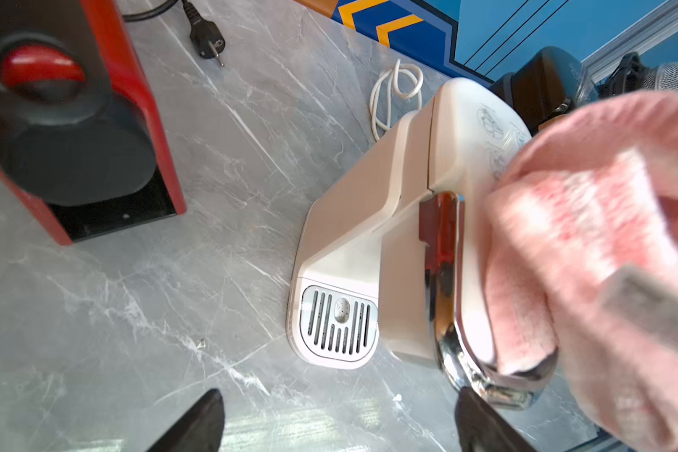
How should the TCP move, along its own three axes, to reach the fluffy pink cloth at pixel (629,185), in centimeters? 9.1 right, 6.3 up, 2.5 forward
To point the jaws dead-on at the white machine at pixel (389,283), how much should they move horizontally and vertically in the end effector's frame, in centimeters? 3.3 right, 2.5 down
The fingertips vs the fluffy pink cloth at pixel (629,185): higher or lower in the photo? lower
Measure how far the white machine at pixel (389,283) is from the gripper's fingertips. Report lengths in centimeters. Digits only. 11.0
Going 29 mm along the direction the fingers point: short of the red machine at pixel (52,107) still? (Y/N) Y
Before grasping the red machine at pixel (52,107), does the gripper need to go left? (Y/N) Y
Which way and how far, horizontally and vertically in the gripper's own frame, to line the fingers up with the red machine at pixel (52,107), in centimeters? 11.1 left, 8.3 up
